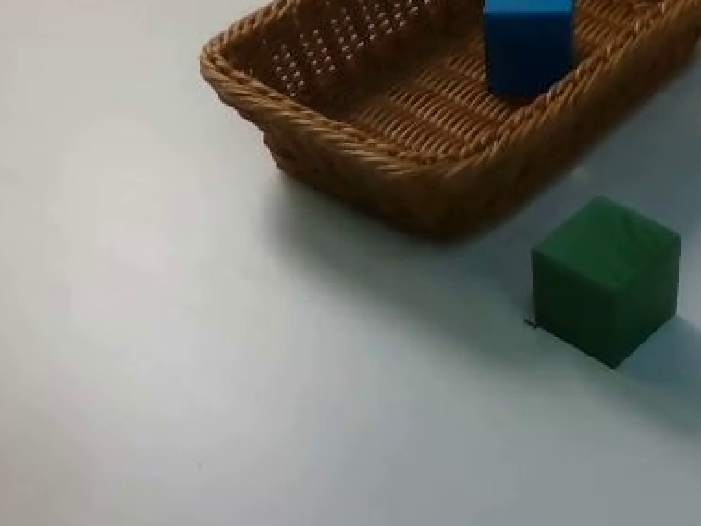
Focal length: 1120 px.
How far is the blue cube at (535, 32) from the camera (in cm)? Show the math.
Real span ≈ 4.8 cm
Opposite edges: (485, 32), (572, 32)
Span in pixels = 572 - 485 = 87 px
Distance from the camera = focal length · real span / span in pixels = 1120 · 4.8 / 87 = 61.8 cm
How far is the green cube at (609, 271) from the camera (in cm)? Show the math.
Real span ≈ 6.7 cm
Opposite edges: (570, 341), (641, 216)
Span in pixels = √((641 - 570)² + (341 - 216)²) = 144 px
Distance from the camera = focal length · real span / span in pixels = 1120 · 6.7 / 144 = 52.1 cm
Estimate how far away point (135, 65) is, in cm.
73.7
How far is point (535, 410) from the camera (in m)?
0.519
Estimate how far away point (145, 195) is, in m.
0.646
